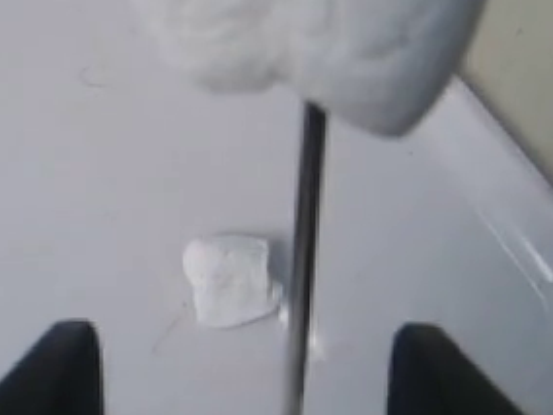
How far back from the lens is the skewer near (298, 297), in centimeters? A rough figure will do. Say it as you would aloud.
twenty-seven centimetres

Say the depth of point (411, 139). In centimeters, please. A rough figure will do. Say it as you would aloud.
thirty centimetres

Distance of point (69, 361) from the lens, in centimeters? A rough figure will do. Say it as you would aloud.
ten centimetres

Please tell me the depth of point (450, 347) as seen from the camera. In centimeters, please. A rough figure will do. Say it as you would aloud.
eleven centimetres

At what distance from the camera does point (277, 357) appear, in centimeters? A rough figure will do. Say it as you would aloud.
twenty-six centimetres

